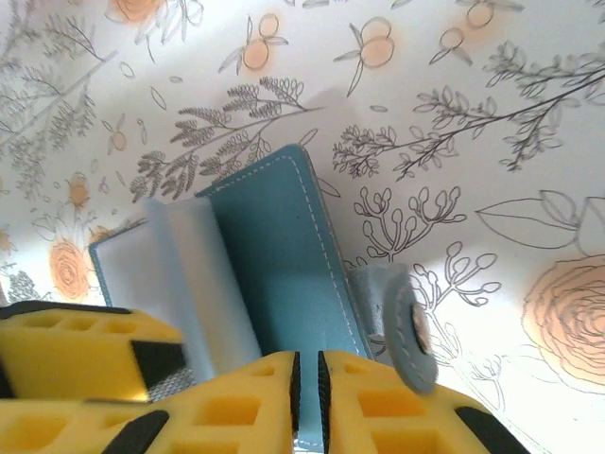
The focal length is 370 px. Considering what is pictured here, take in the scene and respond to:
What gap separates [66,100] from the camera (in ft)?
0.65

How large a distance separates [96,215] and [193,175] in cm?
7.7

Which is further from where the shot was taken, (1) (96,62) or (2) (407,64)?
(1) (96,62)

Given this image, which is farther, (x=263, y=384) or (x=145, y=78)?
(x=145, y=78)

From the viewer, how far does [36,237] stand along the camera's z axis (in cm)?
23.7

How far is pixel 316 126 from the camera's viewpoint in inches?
5.23

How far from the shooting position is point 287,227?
11.4 centimetres

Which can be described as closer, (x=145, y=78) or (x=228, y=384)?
(x=228, y=384)

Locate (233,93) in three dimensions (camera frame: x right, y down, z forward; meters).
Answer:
(-0.029, -0.053, 0.147)

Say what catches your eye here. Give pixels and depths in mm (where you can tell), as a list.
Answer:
- snap strap (402, 326): 65 mm
- card holder (274, 246)

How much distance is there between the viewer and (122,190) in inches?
7.44

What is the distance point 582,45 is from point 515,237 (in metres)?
0.05

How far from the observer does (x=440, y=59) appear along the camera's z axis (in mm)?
110

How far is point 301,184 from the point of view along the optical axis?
0.361 feet

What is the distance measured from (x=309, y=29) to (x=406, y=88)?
0.04 metres

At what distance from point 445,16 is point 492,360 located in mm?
107

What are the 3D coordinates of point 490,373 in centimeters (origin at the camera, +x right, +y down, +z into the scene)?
(5.9, 4.7, 11.8)

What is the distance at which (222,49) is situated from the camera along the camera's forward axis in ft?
0.48
